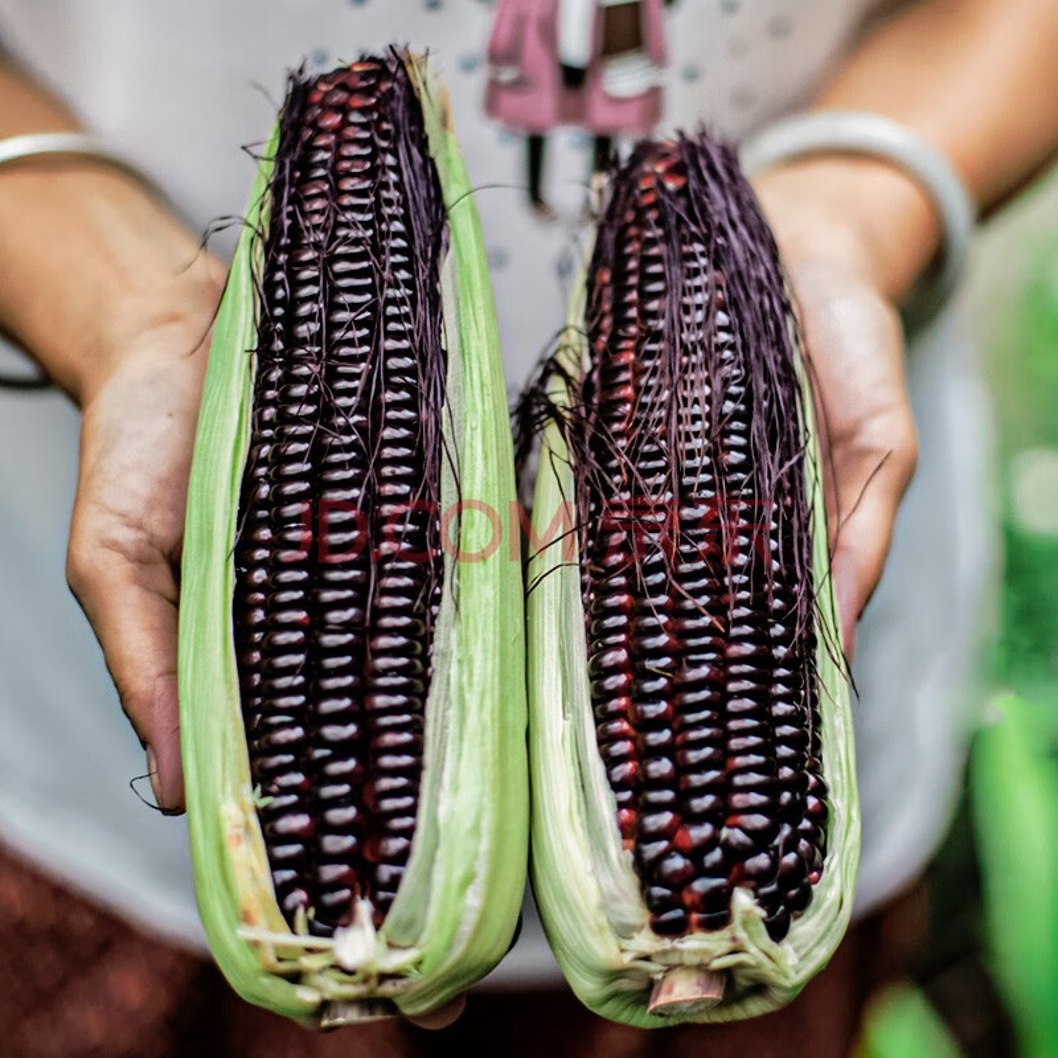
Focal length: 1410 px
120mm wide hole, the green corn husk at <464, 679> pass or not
yes
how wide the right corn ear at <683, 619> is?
59mm
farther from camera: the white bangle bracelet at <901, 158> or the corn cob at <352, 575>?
the white bangle bracelet
